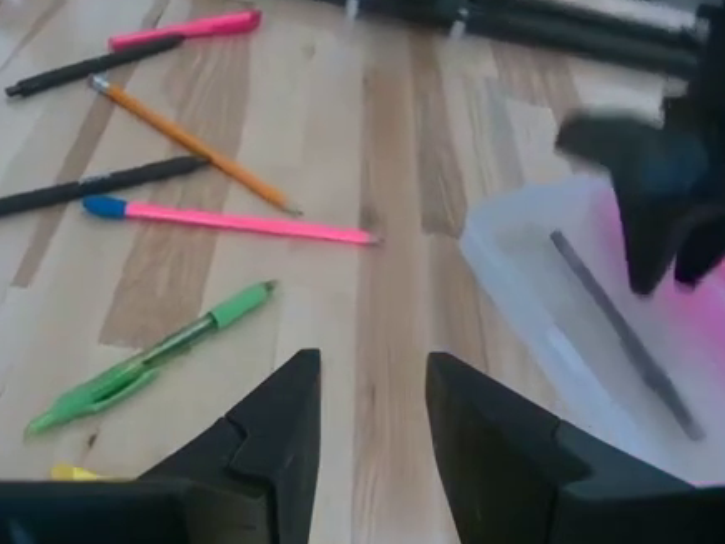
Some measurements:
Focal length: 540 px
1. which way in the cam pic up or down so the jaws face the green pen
down
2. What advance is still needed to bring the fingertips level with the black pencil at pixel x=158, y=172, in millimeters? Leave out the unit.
248
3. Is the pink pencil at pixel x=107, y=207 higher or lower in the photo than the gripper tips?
higher
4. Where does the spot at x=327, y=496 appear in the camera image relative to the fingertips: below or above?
below
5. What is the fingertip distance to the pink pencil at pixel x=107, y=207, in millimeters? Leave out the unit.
255
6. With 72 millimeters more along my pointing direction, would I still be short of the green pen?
yep
